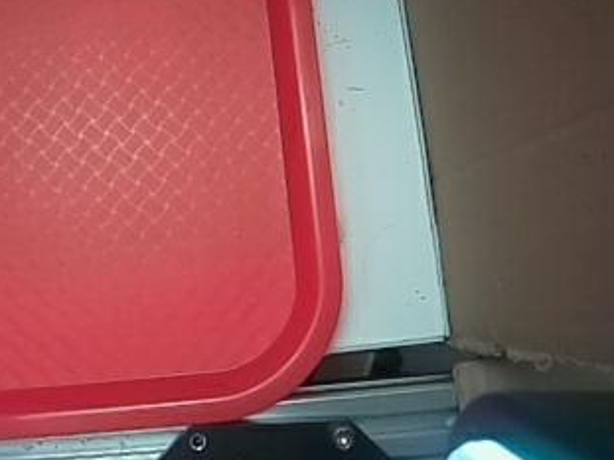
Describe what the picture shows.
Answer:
The corner of an empty red tray with a woven-look texture rests on a white surface beside a brown cardboard-like panel, with a metal rail and a black bolted bracket along the bottom.
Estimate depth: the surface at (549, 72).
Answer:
0.207 metres
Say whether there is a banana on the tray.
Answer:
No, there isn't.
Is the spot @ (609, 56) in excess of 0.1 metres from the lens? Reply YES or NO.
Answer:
YES
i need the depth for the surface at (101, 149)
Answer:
0.284 metres
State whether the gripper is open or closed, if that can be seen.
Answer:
It can't be clearly seen.
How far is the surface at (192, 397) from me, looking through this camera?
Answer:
0.272 metres
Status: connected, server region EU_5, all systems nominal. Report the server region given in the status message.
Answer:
EU_5
